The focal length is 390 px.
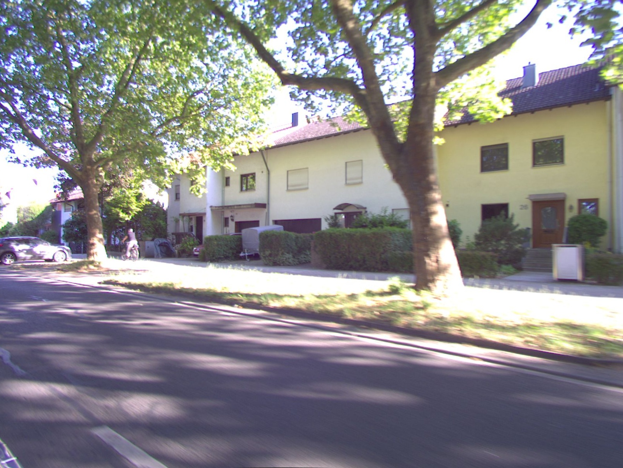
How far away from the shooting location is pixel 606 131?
54.2 feet

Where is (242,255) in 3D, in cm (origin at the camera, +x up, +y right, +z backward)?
(-121, -397, -2196)

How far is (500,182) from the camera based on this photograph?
18690 millimetres

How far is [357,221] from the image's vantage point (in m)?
19.3

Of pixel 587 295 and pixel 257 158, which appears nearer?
pixel 587 295

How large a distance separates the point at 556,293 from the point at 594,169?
10.1 m

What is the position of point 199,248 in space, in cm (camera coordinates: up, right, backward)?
(-84, -682, -2321)

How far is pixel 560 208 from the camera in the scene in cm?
1738

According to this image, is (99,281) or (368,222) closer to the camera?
(99,281)

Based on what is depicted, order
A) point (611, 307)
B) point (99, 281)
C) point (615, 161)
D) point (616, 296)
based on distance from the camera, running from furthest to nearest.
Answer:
1. point (615, 161)
2. point (99, 281)
3. point (616, 296)
4. point (611, 307)

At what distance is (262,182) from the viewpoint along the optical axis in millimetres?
26024

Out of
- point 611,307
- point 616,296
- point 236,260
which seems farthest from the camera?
point 236,260

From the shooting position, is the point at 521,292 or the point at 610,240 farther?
the point at 610,240

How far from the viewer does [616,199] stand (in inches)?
607

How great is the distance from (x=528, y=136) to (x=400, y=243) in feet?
26.5

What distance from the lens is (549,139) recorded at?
58.1 feet

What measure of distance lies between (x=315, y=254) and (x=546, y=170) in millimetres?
10630

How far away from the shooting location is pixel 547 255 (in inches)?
648

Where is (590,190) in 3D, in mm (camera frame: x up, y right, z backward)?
(1749, 11398, -16790)

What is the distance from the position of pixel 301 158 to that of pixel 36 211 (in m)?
35.2

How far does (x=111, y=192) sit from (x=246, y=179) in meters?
12.1

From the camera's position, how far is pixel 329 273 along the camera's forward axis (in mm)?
15200

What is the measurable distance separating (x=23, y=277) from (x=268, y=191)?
48.1 ft
